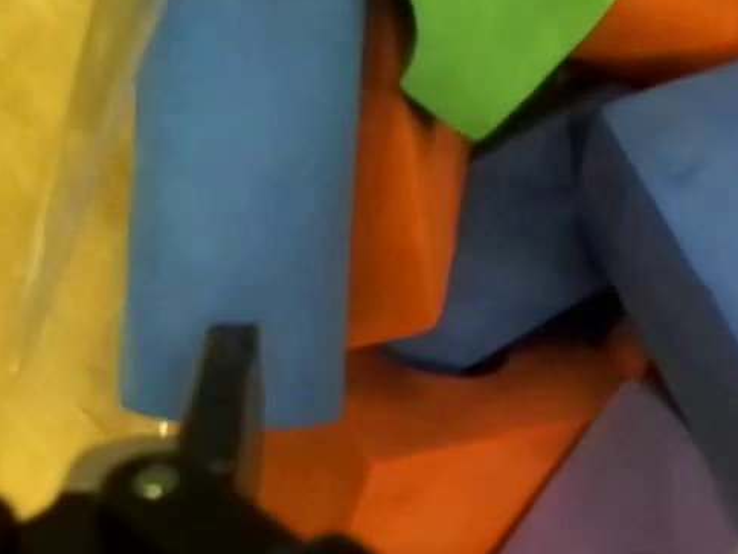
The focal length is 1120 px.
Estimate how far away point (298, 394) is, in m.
0.186
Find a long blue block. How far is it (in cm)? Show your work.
Position in the image: (250, 70)
Opposite edges: (135, 175), (353, 188)
Apparent span = √((353 − 135)² + (188 − 175)²) = 218 px
Real span ≈ 3.7 cm
Depth = focal length × real span ÷ apparent span = 1120 × 3.7 ÷ 218 = 19.0 cm
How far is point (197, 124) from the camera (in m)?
0.182
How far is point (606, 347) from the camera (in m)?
0.243
